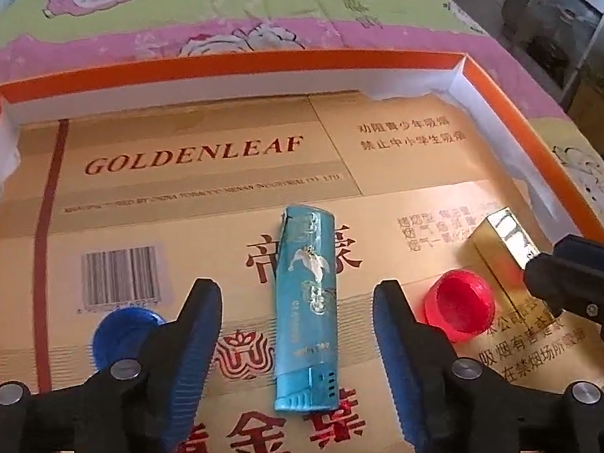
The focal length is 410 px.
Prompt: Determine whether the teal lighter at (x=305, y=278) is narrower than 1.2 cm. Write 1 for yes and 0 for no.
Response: 0

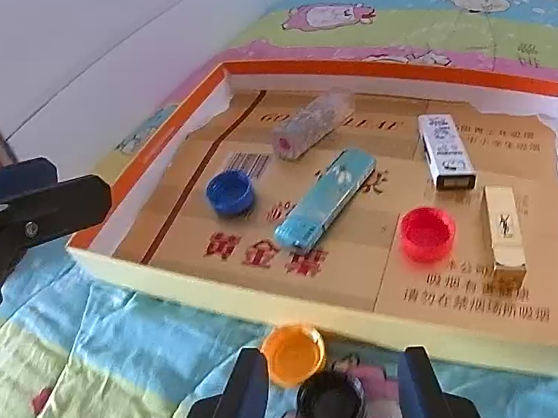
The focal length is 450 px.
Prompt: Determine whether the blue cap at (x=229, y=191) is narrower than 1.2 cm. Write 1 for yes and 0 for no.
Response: 0

